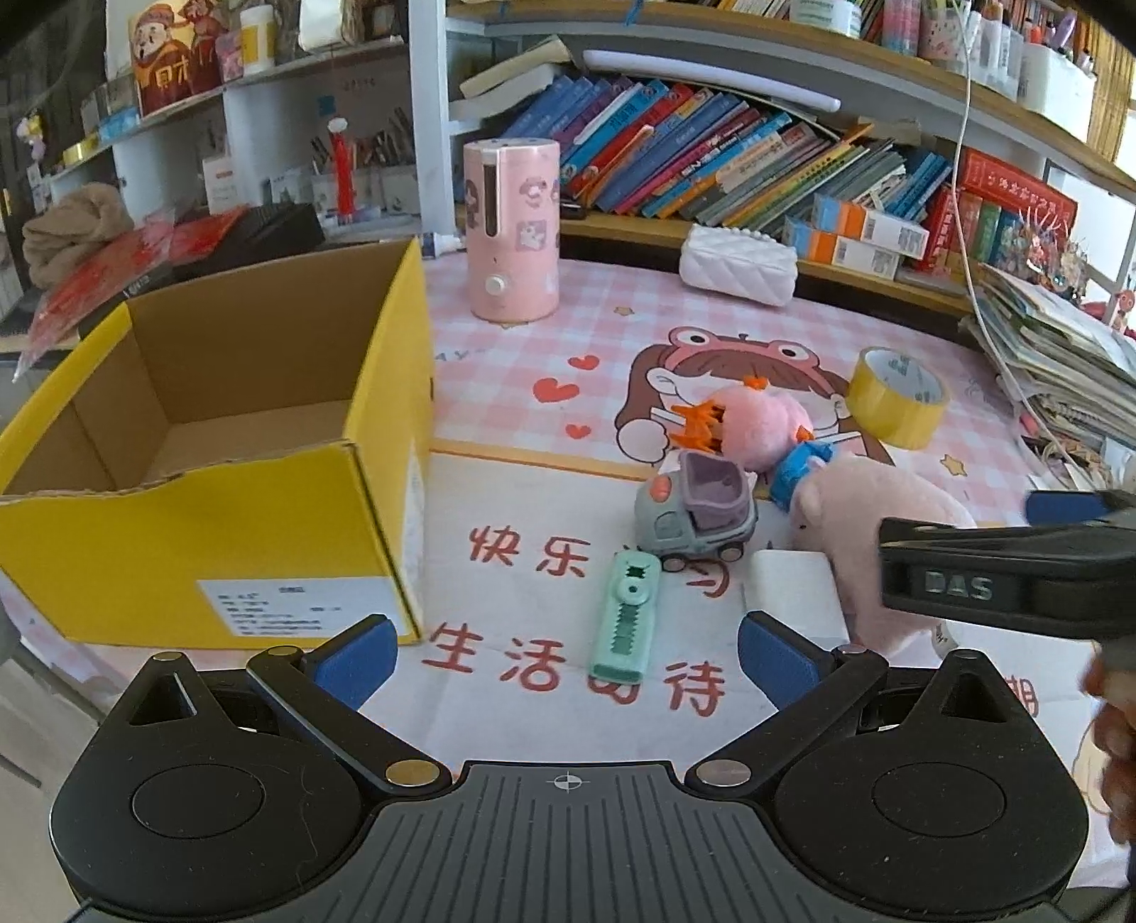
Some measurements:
With equal real widths, which would appear wider in the image: the yellow tape roll or the mint-green stapler-like toy? The mint-green stapler-like toy
In a mirror-image copy of the picture, is the grey-and-purple toy truck farther right than the yellow tape roll? Yes
Suppose wrapping paper unrolled sideways across the frame reached the grey-and-purple toy truck first and the yellow tape roll second. Which edge, left or right, did it start at? Left
If something struck the round pink plush on its right as seen in the photo, would the round pink plush move toward the middle or the edge of the frame? The middle
A horizontal line sweeps down the photo from the top edge. Which of the mint-green stapler-like toy or the round pink plush does it touch first? The round pink plush
Would the round pink plush survive a crop that discards the right half of the image? No
